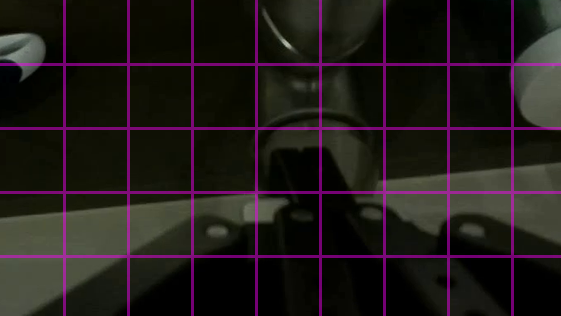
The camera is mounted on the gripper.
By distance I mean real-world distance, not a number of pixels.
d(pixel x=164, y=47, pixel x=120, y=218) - 11.7 centimeters.
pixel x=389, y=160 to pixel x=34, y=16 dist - 23.3 centimeters.
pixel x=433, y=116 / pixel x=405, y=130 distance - 1.8 centimeters.
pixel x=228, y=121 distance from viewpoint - 37.8 centimeters.
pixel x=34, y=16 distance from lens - 36.4 centimeters.
